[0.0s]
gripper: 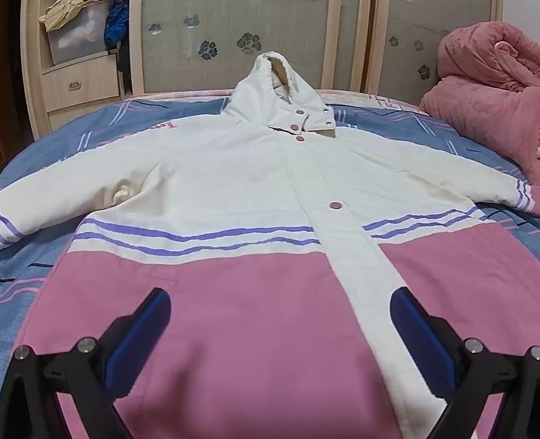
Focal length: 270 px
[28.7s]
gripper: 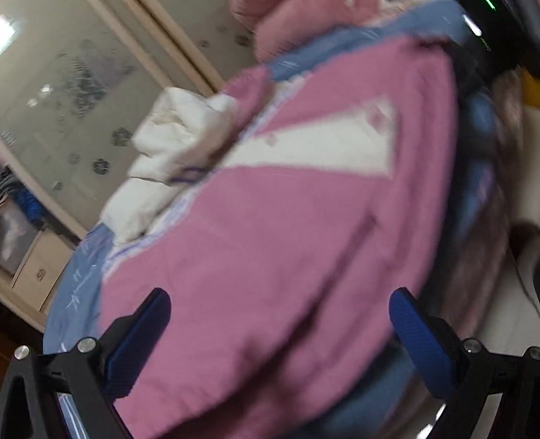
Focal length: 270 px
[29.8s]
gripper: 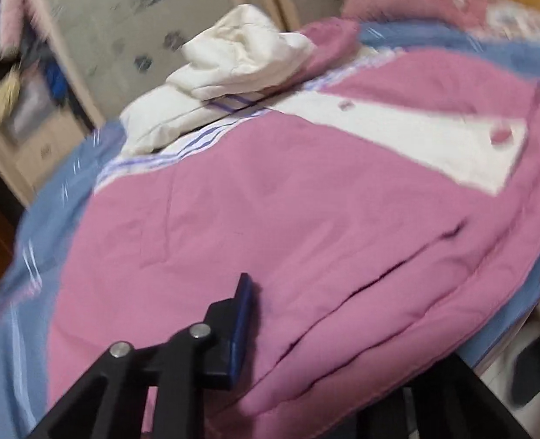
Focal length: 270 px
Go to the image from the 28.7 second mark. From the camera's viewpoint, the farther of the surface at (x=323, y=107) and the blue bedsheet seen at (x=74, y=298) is the blue bedsheet seen at (x=74, y=298).
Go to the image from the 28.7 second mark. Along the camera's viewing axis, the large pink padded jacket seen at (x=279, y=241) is 19 centimetres out.
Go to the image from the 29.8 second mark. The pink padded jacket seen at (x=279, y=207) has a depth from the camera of 17 centimetres.
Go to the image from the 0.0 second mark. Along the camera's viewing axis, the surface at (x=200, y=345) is 15 centimetres out.
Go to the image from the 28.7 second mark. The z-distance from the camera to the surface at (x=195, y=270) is 22 centimetres.
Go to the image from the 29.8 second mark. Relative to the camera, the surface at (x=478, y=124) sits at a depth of 16 centimetres.
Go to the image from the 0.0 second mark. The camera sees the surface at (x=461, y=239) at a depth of 25 centimetres.
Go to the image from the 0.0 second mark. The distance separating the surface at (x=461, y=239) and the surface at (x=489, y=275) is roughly 6 centimetres.
